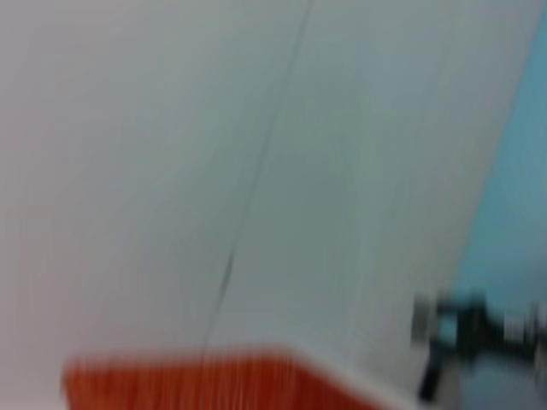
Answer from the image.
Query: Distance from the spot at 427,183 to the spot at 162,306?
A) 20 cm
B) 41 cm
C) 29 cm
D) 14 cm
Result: B
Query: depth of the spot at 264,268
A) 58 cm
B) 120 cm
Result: A
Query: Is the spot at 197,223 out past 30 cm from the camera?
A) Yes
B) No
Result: A
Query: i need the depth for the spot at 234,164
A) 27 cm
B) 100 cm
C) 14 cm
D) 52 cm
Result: D
